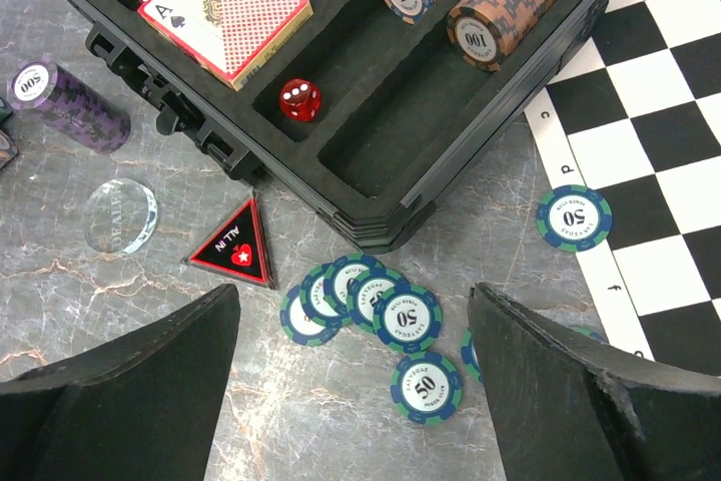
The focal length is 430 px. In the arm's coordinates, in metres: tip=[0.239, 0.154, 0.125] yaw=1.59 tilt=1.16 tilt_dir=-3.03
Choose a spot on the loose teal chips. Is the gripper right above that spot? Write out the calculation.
Loose teal chips: pixel (406, 316)
Where the gripper would land: (394, 318)
Offset right in the image ~ 0.006 m
Offset up in the image ~ 0.002 m
Image right, in the arm's axes = (cos(yaw), sin(yaw)) = (cos(1.59), sin(1.59)) = (-0.019, 1.000)
Image up, in the arm's axes = (-sin(yaw), cos(yaw)) = (-1.000, -0.019)
Move = offset right * image right + offset up * image up = 0.006 * (-0.019, 1.000) + 0.002 * (-1.000, -0.019) = (-0.002, 0.006) m
Goal = tip + move = (0.239, 0.154) + (-0.002, 0.006) = (0.237, 0.160) m
Distance to move = sqrt((-0.002)**2 + 0.006**2) = 0.006 m
Lined up (within 0.02 m)? 0.006 < 0.02, so yes
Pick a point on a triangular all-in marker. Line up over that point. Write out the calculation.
Triangular all-in marker: pixel (233, 246)
Where the gripper would land: (394, 318)
Offset right in the image ~ -0.106 m
Offset up in the image ~ 0.050 m
Image right, in the arm's axes = (cos(yaw), sin(yaw)) = (cos(1.59), sin(1.59)) = (-0.019, 1.000)
Image up, in the arm's axes = (-sin(yaw), cos(yaw)) = (-1.000, -0.019)
Move = offset right * image right + offset up * image up = -0.106 * (-0.019, 1.000) + 0.050 * (-1.000, -0.019) = (-0.048, -0.107) m
Goal = tip + move = (0.239, 0.154) + (-0.048, -0.107) = (0.191, 0.047) m
Distance to move = sqrt((-0.048)**2 + (-0.107)**2) = 0.117 m
Lined up already (within 0.02 m)? 0.117 >= 0.02, so no
